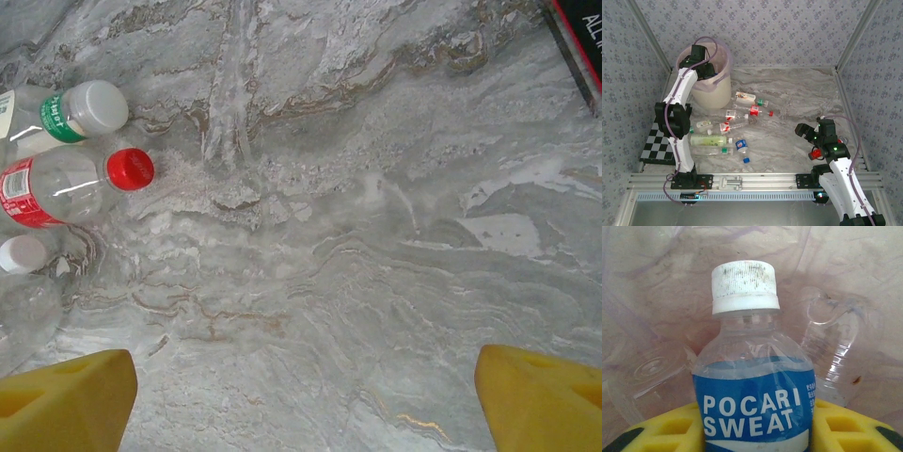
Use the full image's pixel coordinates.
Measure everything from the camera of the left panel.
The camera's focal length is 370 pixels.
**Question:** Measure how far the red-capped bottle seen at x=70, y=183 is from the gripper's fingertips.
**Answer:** About 25.5 cm from the red-capped bottle seen at x=70, y=183.

